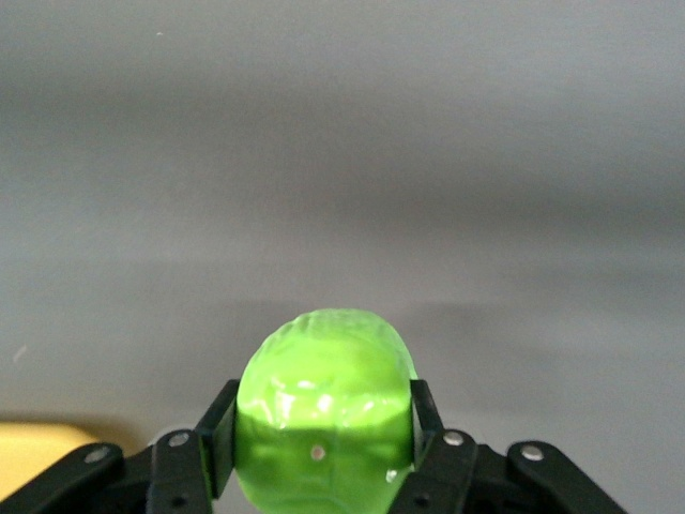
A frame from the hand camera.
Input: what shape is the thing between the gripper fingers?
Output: Rounded, roughly egg-shaped.
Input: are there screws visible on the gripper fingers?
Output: Yes, on both fingers.
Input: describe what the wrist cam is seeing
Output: Two black gripper fingers with visible screws come in from the bottom, with a shiny bright green rounded object between them. Behind is a mostly plain grey surface with soft shadows. Part of something yellow shows at the lower left.
Input: How far is it from the spot at (249, 194) over to the spot at (639, 497), in m?
Output: Roughly 0.347 meters
Input: How far back from the lens is the spot @ (324, 419), in m?
Output: Roughly 0.119 meters
Input: The spot @ (37, 446) and the spot @ (324, 419): distance, in m?
Output: Roughly 0.298 meters
